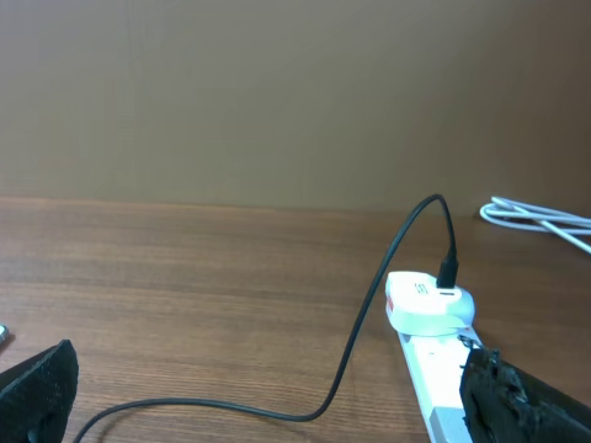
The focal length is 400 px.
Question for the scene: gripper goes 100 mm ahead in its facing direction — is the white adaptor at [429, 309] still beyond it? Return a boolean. true
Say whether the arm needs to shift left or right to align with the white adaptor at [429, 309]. right
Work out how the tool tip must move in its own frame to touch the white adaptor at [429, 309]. right: 130 mm, down: 133 mm, forward: 198 mm
